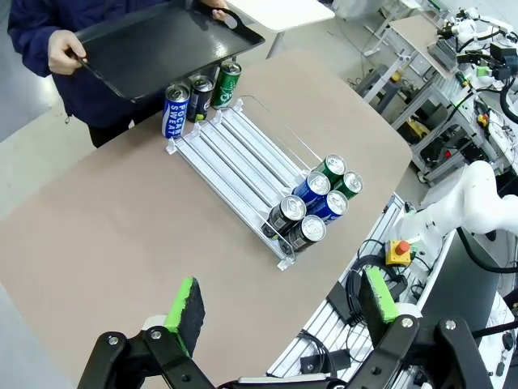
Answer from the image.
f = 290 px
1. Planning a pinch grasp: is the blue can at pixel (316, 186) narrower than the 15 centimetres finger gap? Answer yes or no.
yes
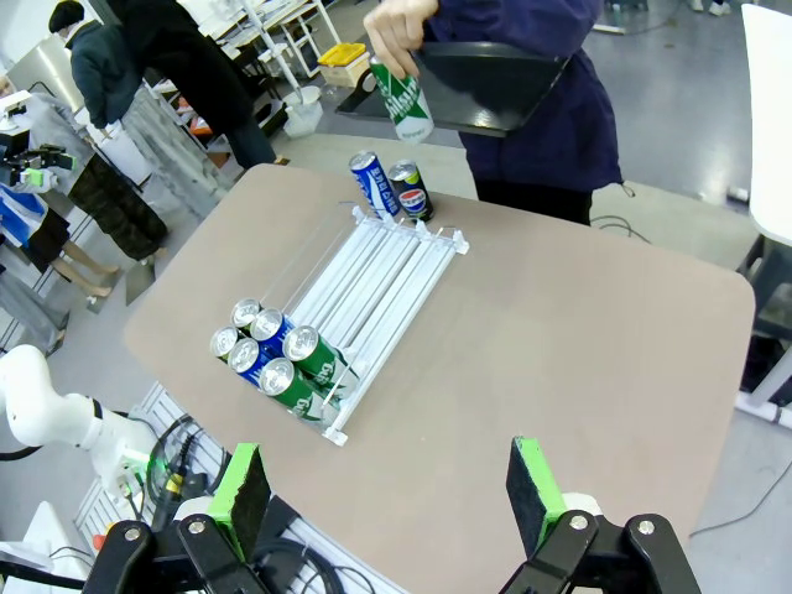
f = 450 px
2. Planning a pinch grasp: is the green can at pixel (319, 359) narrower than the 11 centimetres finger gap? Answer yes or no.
yes
